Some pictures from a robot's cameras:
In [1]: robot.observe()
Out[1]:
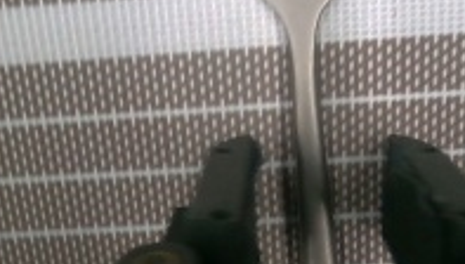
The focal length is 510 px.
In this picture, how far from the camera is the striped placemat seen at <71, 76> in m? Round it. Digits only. 0.11
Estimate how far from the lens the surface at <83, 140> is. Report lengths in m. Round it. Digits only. 0.11
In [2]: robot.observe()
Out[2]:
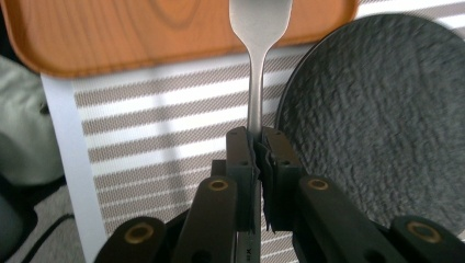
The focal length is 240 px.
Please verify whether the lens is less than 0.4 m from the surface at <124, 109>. yep
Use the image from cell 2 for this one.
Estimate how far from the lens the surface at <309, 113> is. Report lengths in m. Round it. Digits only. 0.20
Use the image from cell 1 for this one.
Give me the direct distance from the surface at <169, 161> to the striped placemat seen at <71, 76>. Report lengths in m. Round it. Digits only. 0.03
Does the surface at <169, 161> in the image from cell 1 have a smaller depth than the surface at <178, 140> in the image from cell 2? yep
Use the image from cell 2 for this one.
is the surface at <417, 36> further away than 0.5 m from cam nope
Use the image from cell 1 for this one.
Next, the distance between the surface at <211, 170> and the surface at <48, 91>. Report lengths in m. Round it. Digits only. 0.05
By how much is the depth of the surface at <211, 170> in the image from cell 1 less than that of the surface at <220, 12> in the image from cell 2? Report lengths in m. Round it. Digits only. 0.11
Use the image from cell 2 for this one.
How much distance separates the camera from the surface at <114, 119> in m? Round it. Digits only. 0.19
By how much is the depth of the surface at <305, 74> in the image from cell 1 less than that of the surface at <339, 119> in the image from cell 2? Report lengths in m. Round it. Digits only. 0.10
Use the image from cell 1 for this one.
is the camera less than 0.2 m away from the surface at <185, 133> yep
